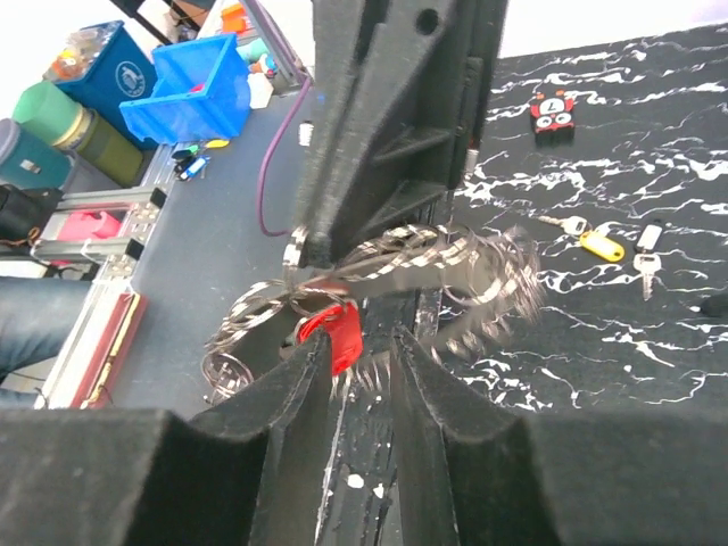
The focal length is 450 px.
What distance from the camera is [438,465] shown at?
55 millimetres

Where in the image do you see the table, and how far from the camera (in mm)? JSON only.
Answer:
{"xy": [671, 341], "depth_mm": 433}

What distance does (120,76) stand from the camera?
79.75 inches

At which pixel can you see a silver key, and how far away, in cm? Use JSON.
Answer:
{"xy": [645, 259], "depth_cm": 47.5}

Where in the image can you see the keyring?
(398, 259)

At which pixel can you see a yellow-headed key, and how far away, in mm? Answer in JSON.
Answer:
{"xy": [598, 242], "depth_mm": 498}

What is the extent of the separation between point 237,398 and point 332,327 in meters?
0.057

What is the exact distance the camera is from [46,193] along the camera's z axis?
89.0cm

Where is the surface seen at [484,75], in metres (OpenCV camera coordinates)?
(0.046, -0.077, 0.169)

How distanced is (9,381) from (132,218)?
43.1 centimetres

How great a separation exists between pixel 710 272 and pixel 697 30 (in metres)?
0.362

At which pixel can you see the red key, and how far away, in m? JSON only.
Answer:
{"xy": [334, 333], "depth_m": 0.140}

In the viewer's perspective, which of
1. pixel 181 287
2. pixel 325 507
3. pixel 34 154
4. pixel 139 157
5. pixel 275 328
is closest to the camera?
pixel 275 328

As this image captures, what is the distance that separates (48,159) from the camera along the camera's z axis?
1.849 meters

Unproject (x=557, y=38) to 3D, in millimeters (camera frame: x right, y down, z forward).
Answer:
(290, -359, 662)

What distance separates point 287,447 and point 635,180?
57.9cm

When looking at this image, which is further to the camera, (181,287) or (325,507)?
(181,287)

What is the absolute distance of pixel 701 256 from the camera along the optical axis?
1.506 ft

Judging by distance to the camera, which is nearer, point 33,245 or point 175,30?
point 33,245

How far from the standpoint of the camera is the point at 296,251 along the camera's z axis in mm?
123

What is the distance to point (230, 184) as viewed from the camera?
0.775m

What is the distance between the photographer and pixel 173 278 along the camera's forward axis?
0.719m
